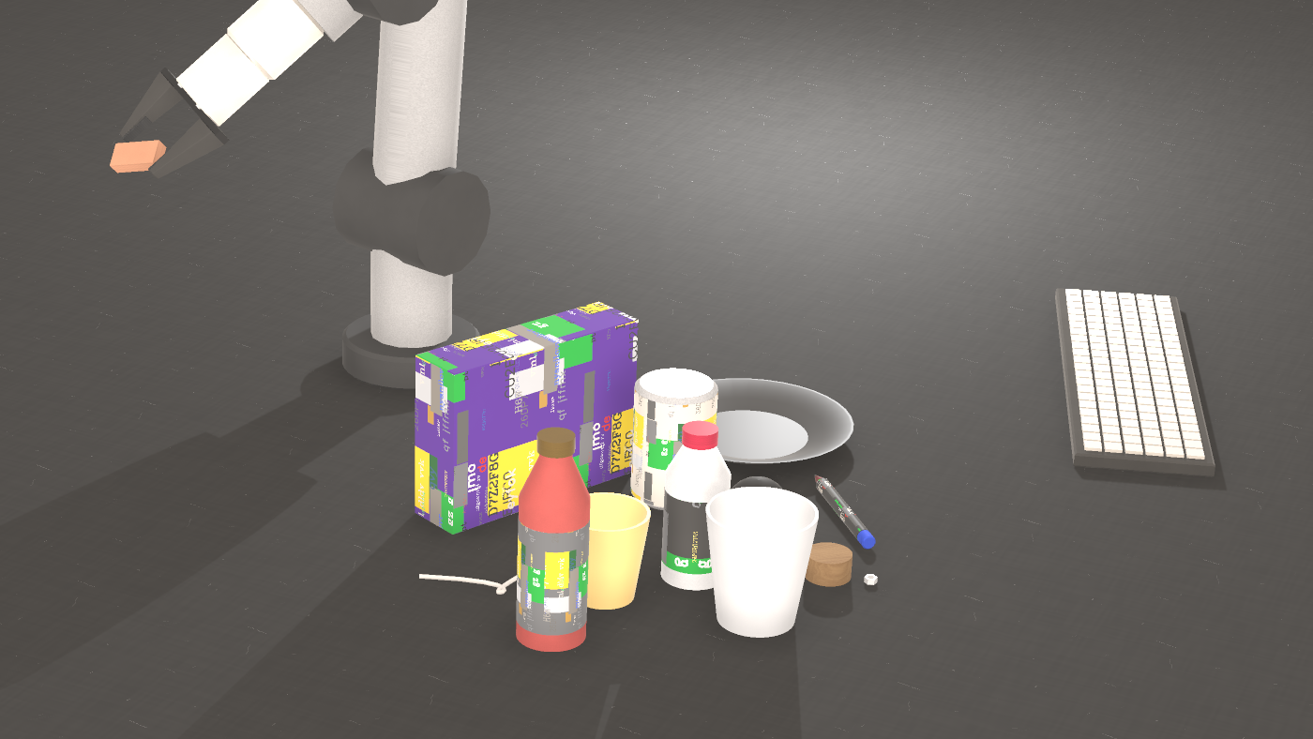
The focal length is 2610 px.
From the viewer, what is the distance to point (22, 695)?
1.984 meters

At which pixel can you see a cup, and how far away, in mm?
(759, 557), 2072 mm

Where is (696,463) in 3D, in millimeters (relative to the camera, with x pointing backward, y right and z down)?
(-2148, 33, 78)

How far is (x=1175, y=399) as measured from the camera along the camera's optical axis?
2.555 m

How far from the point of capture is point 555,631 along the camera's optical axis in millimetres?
2070

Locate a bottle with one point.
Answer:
(688,506)

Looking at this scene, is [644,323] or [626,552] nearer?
[626,552]

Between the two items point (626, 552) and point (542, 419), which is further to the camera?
point (542, 419)

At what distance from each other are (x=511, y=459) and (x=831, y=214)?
0.891 meters

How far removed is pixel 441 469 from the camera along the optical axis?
2248mm

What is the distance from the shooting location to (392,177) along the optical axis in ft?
8.165

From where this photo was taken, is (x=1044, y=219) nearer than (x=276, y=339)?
No

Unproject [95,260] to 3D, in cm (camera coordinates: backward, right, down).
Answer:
(-283.1, -60.9, -11.9)

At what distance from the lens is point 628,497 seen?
7.103ft

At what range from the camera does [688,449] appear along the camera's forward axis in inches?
84.72

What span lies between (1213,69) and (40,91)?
1.615 meters

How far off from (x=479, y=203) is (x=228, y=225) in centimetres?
52.5

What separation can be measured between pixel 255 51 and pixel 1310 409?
1.100 meters

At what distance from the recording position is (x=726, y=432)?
2.469 metres
